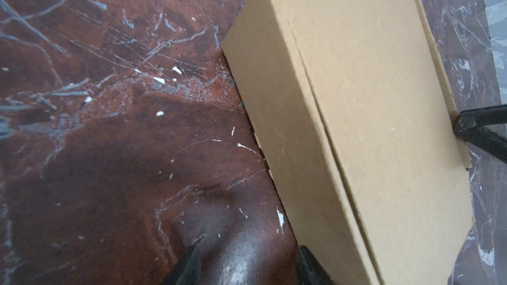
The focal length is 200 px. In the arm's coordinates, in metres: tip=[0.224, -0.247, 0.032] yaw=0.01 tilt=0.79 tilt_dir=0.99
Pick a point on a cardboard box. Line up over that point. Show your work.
Cardboard box: pixel (330, 49)
Where the gripper would land: (229, 243)
Gap right in the picture: about 0.027 m
Gap up in the picture: about 0.092 m
Picture right, in the arm's axes = (cos(yaw), sin(yaw)) = (cos(0.01), sin(0.01)) = (1.000, 0.010)
Picture up, in the arm's axes = (-sin(yaw), cos(yaw)) = (-0.010, 1.000)
Move = gap right * picture right + gap up * picture up = 0.027 * (1.000, 0.010) + 0.092 * (-0.010, 1.000) = (0.026, 0.092) m
Goal = tip + move = (0.224, -0.247) + (0.026, 0.092) = (0.250, -0.155) m
Length of the move = sqrt(0.026^2 + 0.092^2) = 0.096 m
Lined up to begin with (within 0.02 m)? 0.096 >= 0.02, so no
